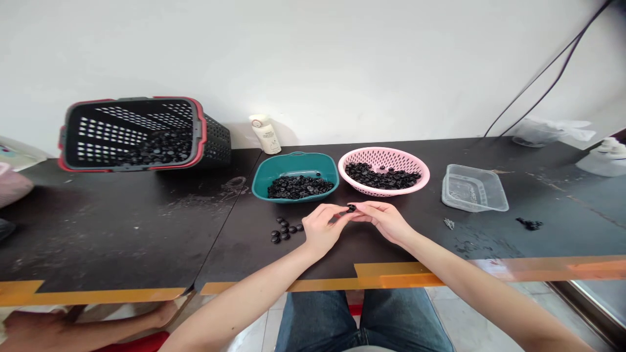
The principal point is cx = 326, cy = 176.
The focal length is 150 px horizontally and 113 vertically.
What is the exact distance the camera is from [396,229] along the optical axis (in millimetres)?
266

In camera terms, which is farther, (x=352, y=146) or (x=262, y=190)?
(x=352, y=146)

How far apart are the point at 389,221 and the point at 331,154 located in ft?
1.571

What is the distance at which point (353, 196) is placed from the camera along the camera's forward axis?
0.491 metres

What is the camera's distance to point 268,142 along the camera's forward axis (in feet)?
1.850

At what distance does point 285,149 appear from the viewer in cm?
64.8

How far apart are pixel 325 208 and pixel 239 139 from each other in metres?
0.547

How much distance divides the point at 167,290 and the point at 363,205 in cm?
41.6

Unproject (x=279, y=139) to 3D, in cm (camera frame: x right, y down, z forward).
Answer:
(-19.2, -19.8, 62.8)

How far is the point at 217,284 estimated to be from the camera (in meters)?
0.287

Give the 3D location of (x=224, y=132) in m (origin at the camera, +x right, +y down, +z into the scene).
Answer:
(-0.350, -0.200, 0.529)

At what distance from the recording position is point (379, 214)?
0.266 m

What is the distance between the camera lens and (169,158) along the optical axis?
0.451m

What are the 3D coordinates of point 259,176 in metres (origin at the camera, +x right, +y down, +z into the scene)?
(-0.179, 0.002, 0.415)

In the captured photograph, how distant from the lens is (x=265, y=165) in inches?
17.78

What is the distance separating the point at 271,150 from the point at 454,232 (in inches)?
25.14

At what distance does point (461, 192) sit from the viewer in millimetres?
441

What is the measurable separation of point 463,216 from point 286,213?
0.448 metres

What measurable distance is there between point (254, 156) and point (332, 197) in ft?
1.247
